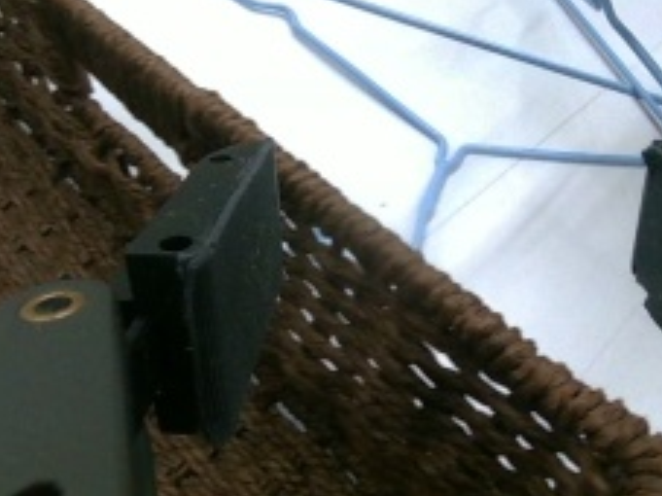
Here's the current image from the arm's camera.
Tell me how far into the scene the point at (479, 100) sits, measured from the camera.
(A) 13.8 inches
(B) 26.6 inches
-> A
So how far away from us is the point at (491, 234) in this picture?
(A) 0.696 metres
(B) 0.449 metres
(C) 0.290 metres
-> C
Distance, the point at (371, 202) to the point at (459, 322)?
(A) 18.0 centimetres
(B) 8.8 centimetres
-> A
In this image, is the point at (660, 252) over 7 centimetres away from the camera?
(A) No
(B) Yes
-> B
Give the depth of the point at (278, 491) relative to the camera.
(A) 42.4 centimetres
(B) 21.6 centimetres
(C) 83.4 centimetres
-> B
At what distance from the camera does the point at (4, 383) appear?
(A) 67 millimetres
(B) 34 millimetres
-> A
